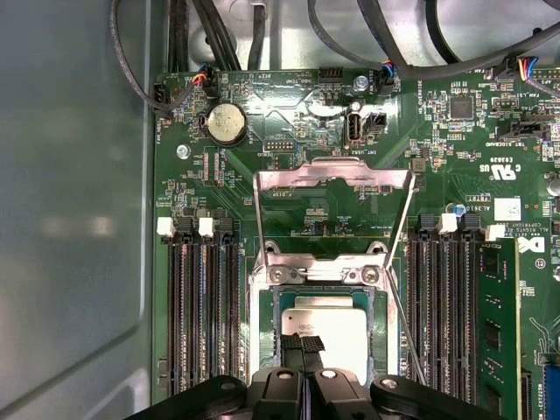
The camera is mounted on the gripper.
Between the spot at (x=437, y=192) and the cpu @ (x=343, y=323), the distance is 0.08 meters.
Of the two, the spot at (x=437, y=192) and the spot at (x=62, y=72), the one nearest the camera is the spot at (x=62, y=72).
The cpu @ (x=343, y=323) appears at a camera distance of 0.17 meters.
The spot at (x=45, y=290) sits 0.11 meters from the camera.
